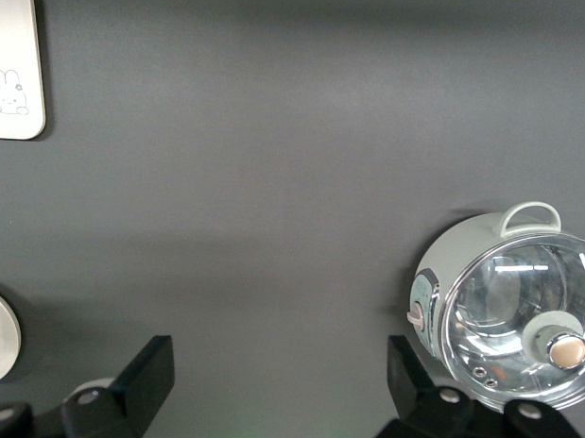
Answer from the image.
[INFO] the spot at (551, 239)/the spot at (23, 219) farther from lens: the spot at (23, 219)
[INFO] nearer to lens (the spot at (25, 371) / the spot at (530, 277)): the spot at (530, 277)
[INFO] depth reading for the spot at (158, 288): 23.6 in
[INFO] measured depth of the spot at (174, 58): 20.6 in
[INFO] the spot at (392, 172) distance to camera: 21.4 in
